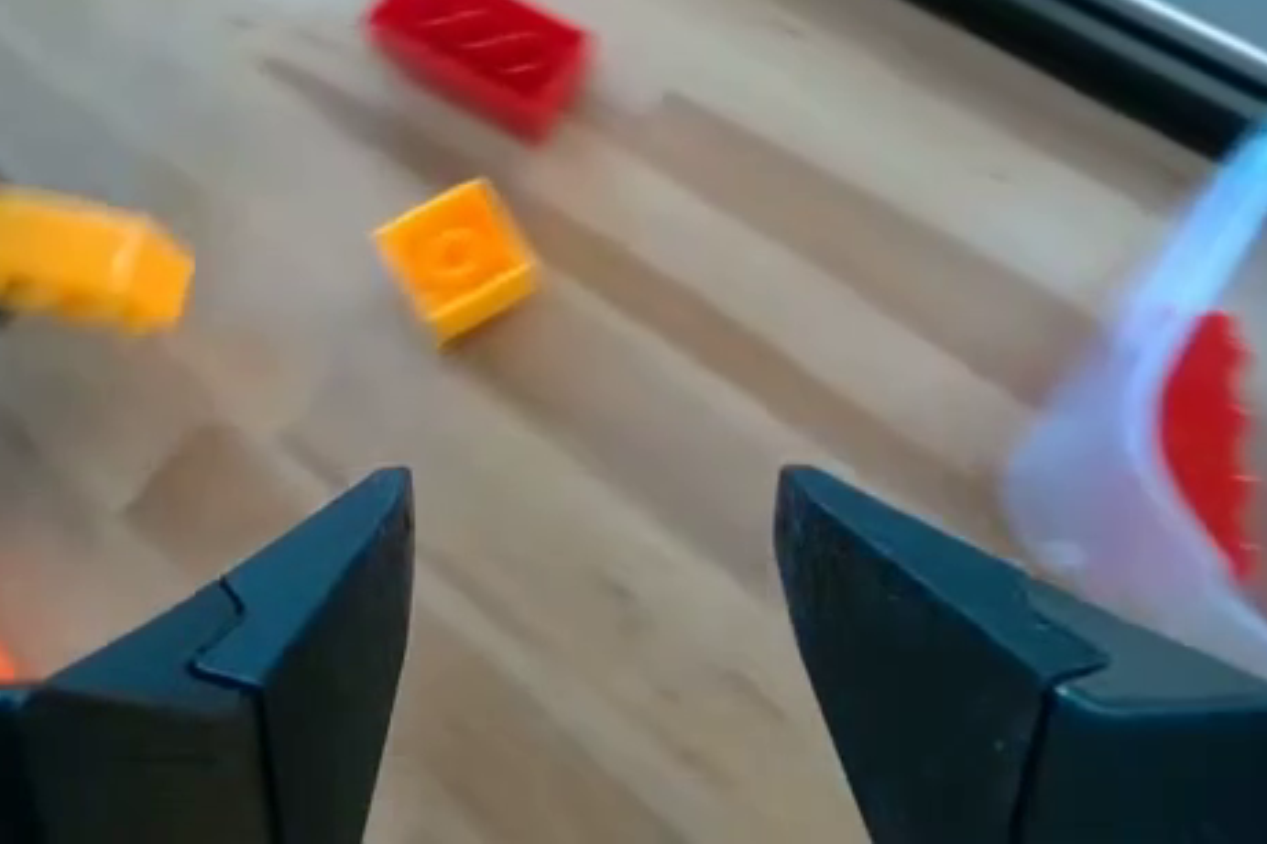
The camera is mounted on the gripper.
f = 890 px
More than 0.07 m wide: is that true of the small orange block seen at (452,243)?
a: Yes
b: No
Answer: b
Tell me the distance from the camera to the yellow block seen at (53,254).
a: 0.119 m
b: 0.232 m
Answer: b
How far does the small orange block seen at (452,243) lie from the point of view of this shot?
a: 0.249 m
b: 0.528 m
c: 0.171 m
d: 0.363 m
Answer: a
